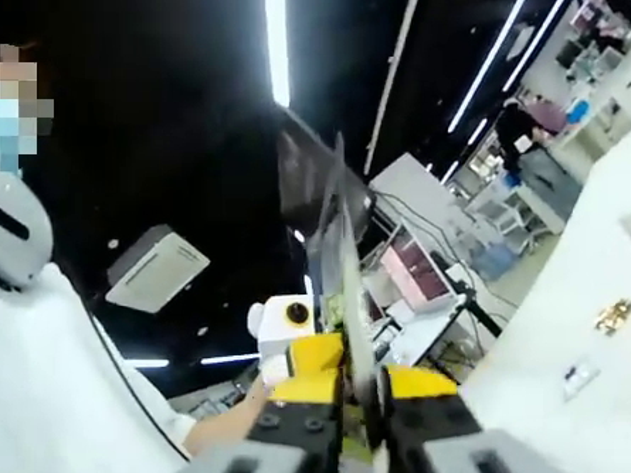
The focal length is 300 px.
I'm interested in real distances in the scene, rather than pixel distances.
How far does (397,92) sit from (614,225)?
350.6 cm

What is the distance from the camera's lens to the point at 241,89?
2.02 m

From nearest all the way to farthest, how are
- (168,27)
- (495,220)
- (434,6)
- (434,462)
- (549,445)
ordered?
(434,462), (549,445), (168,27), (434,6), (495,220)

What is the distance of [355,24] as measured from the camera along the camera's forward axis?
2124 mm

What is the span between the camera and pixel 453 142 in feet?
15.67

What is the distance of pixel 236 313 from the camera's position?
4940 millimetres

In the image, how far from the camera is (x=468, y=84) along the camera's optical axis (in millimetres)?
4021

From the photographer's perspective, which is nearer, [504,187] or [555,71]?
[504,187]

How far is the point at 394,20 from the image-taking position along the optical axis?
7.433 ft

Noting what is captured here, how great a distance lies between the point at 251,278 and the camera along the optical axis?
4.41 meters

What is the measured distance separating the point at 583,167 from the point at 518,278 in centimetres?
138.5

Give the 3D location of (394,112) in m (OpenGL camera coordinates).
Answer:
(1.043, 1.713, -3.726)

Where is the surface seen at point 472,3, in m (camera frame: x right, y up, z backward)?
(1.801, 2.954, -2.456)

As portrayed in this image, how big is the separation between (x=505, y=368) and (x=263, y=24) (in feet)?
6.70

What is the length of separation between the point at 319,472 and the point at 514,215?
140.63 inches

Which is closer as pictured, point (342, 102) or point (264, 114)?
point (264, 114)

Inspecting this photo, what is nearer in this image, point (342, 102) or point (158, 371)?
point (342, 102)

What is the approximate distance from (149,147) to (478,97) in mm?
5053

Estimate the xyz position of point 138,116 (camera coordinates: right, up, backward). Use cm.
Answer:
(-121.6, 77.7, -161.7)

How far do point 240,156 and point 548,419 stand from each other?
107.14 inches

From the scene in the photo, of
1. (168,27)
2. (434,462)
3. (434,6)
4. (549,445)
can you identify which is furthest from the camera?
(434,6)

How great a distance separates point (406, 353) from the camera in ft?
2.24

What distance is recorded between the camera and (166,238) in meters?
2.33
